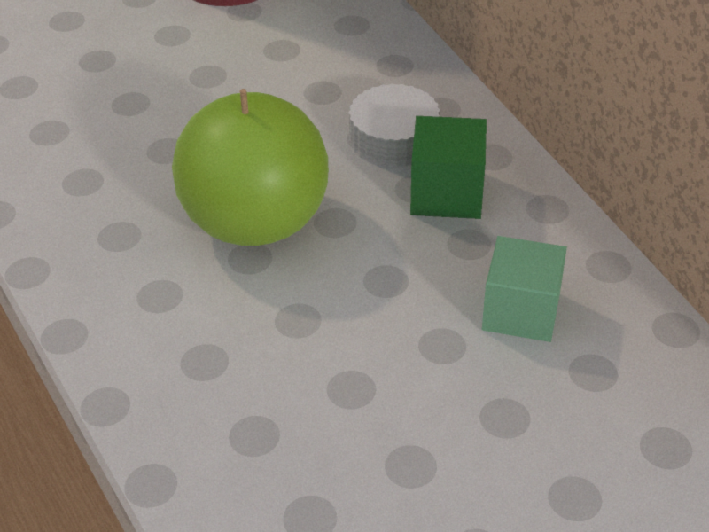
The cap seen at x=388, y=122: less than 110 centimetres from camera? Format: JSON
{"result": true}
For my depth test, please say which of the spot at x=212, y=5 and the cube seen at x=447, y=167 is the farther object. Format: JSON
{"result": "spot at x=212, y=5"}
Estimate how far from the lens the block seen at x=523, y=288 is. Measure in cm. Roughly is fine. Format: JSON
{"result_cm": 44}
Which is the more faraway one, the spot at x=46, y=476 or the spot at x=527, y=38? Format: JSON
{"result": "spot at x=46, y=476"}
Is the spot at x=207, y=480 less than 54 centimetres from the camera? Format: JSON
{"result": true}
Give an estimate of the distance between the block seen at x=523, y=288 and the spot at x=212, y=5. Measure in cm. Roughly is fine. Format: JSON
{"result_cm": 26}
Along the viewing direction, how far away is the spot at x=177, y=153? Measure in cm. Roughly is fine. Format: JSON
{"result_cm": 47}
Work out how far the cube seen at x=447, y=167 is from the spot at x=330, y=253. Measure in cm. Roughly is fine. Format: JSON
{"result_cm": 6}
